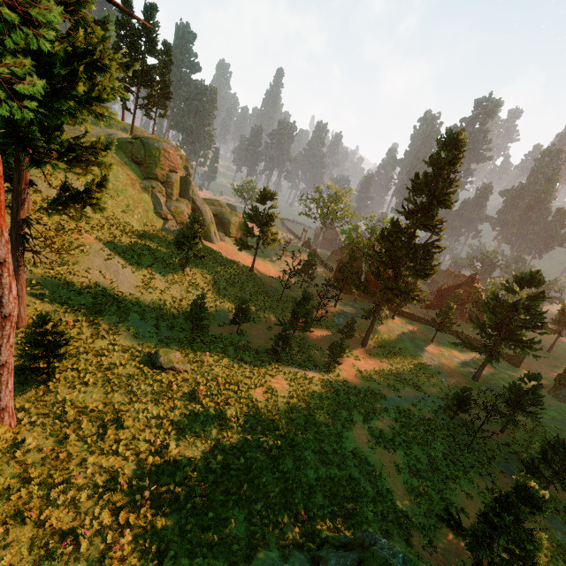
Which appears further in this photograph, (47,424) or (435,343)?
(435,343)

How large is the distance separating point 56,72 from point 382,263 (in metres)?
28.3

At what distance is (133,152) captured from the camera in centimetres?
3594

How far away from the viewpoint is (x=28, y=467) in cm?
874

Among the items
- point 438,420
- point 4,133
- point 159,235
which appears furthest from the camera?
point 159,235

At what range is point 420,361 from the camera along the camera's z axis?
115ft

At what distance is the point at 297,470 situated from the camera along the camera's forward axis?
13844 mm

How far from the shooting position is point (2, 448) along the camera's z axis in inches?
355

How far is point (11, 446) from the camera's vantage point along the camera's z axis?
9203 mm

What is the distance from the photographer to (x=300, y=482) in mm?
13203

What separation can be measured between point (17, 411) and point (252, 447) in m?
9.47

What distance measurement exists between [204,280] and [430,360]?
96.3 feet

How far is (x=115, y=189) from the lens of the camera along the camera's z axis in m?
33.5

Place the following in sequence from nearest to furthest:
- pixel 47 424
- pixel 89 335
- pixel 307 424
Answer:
pixel 47 424 < pixel 89 335 < pixel 307 424

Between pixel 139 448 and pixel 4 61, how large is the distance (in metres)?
12.3

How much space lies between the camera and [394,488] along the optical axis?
16.7 metres

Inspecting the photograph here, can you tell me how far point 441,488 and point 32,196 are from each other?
3972 cm

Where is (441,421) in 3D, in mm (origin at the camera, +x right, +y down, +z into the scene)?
(13743, 11982, 24500)

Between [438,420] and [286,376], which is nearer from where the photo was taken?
[286,376]

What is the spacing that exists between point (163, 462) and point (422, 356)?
3375 centimetres

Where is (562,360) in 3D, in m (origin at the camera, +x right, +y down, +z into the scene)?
(46.39, 12.83, 46.91)

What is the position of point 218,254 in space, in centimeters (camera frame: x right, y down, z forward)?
(-865, -388, 3819)

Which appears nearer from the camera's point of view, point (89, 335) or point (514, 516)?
point (514, 516)
